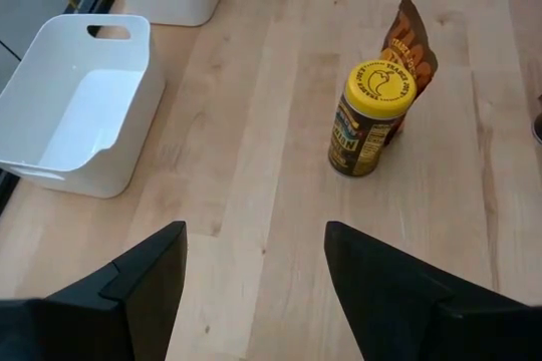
<question>What is the Euclidean distance from the gripper fingertips to the yellow-lidded jar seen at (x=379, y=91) in cm? A rough figure will do.</question>
<answer>18 centimeters</answer>
